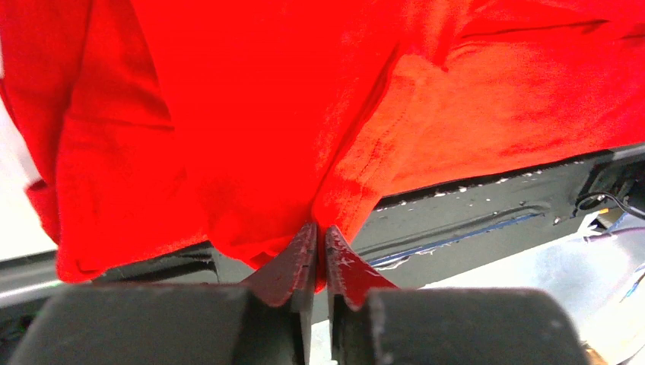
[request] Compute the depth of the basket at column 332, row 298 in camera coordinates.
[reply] Basket not visible.
[request] What depth would a depth sensor at the camera report for the red t-shirt at column 266, row 114?
[reply] 15.8 cm.
[request] Which is further off, the spot at column 14, row 258 or the spot at column 558, row 135?
[reply] The spot at column 558, row 135.
[request] camera to the spot at column 465, row 181 distance pls
[reply] 29.5 cm.
